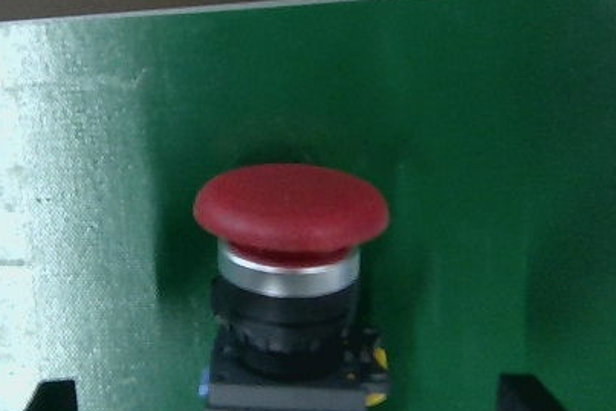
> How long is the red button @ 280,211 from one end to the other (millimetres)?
About 42 millimetres
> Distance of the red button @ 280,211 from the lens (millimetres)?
About 147 millimetres
